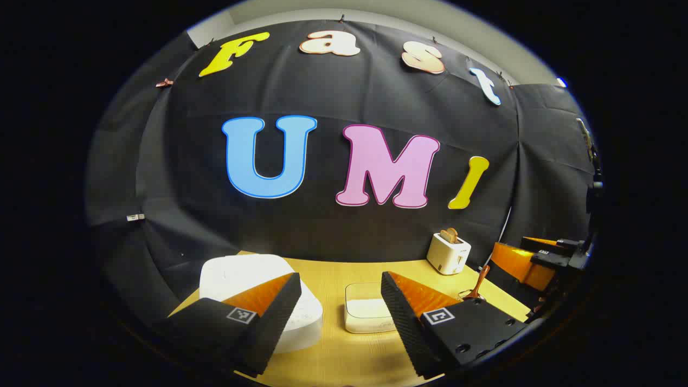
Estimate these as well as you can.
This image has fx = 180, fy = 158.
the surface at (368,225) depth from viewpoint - 0.651 m.
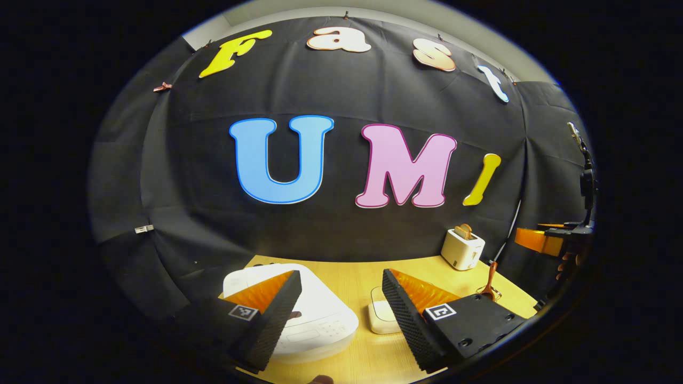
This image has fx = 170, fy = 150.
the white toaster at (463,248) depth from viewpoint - 0.566 m.
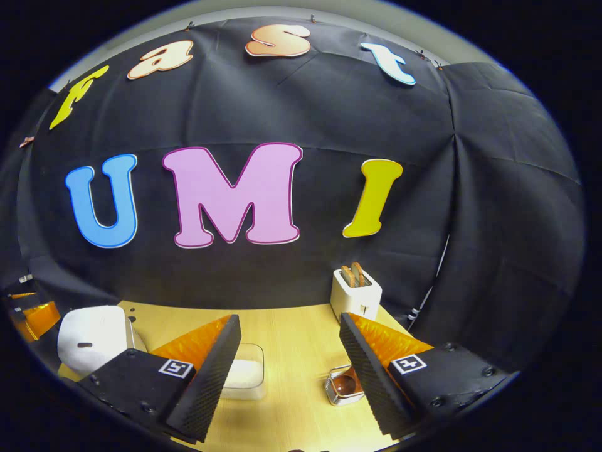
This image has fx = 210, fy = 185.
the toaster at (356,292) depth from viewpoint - 0.568 m.
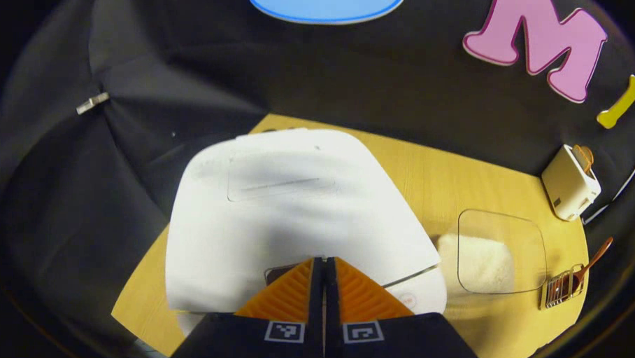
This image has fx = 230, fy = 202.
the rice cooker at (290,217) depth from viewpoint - 0.203 m.
